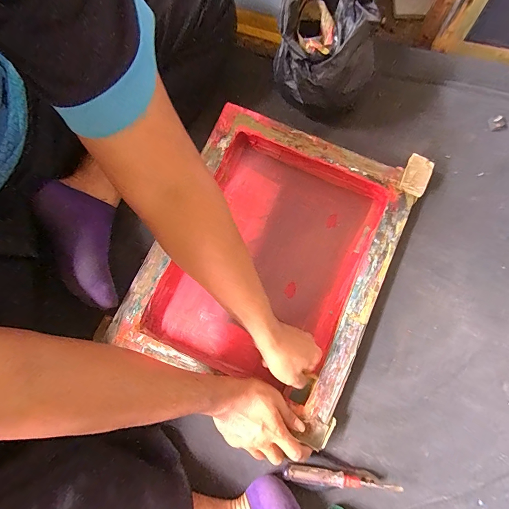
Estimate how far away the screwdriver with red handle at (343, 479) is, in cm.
48.5
